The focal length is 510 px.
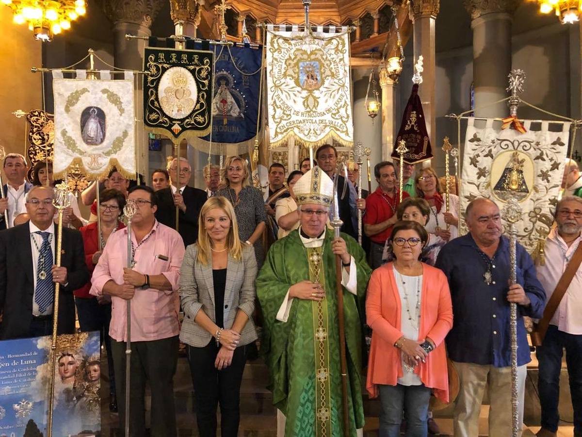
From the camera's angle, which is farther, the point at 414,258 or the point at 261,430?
the point at 261,430

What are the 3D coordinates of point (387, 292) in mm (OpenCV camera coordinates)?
(632, 482, 3342)

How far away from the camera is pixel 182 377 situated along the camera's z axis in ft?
16.1

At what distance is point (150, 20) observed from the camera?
37.8 feet

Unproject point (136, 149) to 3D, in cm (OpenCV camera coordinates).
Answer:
(-149, -66, 488)

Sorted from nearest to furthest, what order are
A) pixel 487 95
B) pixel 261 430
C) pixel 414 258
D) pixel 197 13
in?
pixel 414 258
pixel 261 430
pixel 197 13
pixel 487 95

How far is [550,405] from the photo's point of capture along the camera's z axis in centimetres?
407

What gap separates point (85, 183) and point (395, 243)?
5.62 metres

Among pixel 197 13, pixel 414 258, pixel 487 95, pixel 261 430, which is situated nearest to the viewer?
pixel 414 258

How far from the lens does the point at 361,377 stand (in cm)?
365

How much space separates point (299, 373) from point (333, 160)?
2323mm

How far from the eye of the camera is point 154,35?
14.3 meters

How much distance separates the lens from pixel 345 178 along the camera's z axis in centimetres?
512

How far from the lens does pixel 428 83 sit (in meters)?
9.05

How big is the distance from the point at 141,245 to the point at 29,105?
649 cm

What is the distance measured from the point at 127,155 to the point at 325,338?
247 centimetres

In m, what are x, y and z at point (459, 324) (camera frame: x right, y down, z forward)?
(1.17, 0.73, 3.53)

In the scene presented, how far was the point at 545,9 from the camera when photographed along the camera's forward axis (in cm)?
851

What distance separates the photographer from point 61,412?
380 cm

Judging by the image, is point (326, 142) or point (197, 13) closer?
point (326, 142)

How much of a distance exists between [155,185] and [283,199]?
1.70 metres

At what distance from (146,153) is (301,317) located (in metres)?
5.89

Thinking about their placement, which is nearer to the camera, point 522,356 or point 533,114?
point 522,356
